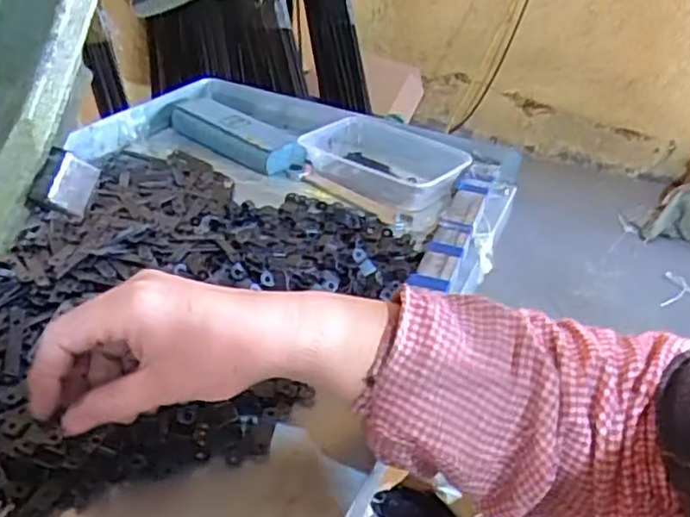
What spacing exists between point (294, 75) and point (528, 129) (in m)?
1.420

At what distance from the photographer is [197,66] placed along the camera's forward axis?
1.830 meters

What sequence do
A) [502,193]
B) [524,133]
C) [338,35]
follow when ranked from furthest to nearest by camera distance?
[524,133]
[338,35]
[502,193]

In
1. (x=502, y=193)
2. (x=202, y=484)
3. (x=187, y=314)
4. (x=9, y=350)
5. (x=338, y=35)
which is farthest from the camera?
(x=338, y=35)

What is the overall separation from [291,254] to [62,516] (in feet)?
0.843

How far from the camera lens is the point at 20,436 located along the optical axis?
373mm

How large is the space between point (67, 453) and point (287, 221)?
0.298m

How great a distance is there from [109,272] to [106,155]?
266 millimetres

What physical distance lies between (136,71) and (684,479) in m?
1.737

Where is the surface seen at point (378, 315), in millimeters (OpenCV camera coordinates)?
(18, 31, 368)

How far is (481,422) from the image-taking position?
0.360 meters

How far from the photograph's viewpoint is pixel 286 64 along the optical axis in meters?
1.673

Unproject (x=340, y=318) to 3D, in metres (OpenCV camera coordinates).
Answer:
(-0.002, 0.032, 0.363)

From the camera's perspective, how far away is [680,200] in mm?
2383

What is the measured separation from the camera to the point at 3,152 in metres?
0.236

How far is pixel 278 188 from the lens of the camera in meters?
0.687

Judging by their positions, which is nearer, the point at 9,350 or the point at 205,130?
the point at 9,350

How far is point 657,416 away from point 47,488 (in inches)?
12.54

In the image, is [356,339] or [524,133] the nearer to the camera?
[356,339]

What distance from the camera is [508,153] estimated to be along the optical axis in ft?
2.471

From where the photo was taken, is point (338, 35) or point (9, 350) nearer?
point (9, 350)

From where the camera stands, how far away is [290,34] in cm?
155.0

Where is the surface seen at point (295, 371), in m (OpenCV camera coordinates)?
(-0.026, 0.060, 0.360)
